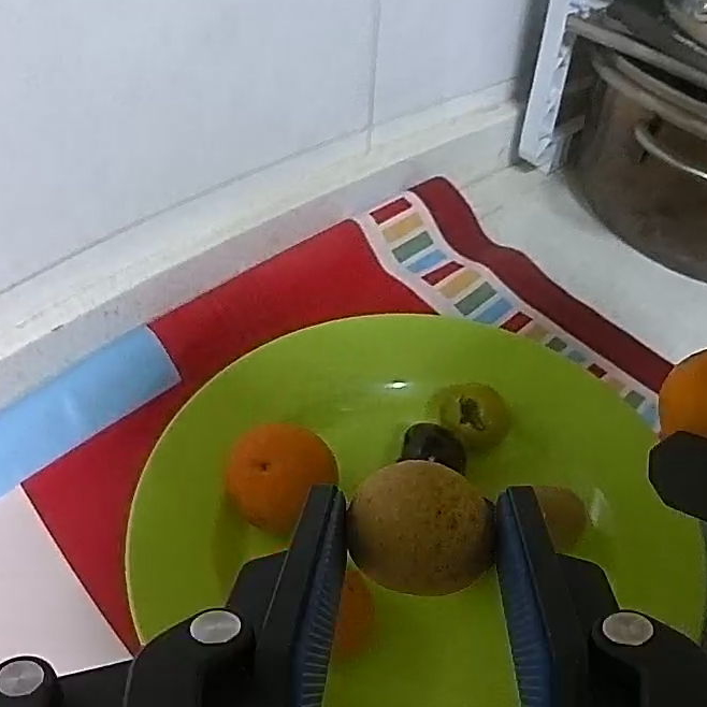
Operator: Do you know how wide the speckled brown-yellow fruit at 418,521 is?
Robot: From the image, the width of the speckled brown-yellow fruit at 418,521 is estimated at 24 mm.
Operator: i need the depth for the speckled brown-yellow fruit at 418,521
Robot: The speckled brown-yellow fruit at 418,521 sits 107 mm from the camera.
